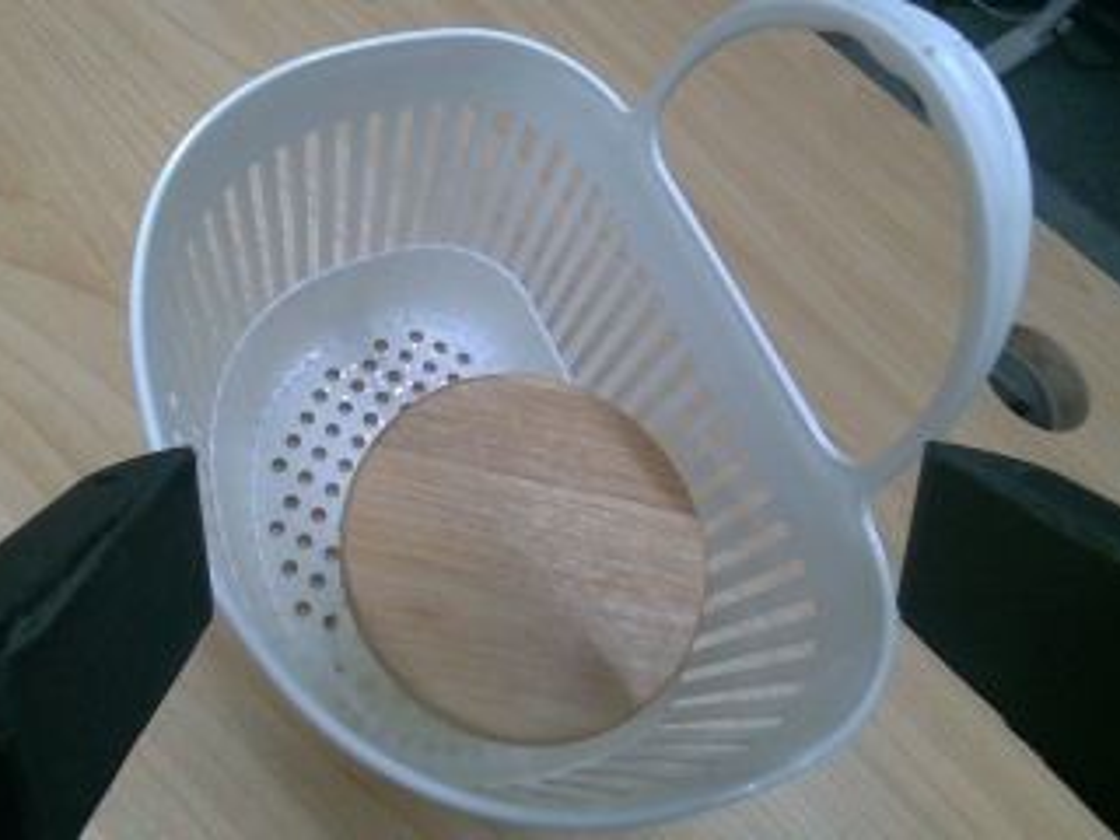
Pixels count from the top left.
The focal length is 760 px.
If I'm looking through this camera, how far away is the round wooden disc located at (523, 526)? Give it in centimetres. Approximately 14 cm.
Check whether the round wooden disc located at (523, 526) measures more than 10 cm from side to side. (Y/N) N
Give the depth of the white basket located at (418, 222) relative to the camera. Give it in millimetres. I'd say 218 mm.
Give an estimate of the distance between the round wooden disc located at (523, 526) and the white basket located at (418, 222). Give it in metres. I get 0.11 m.
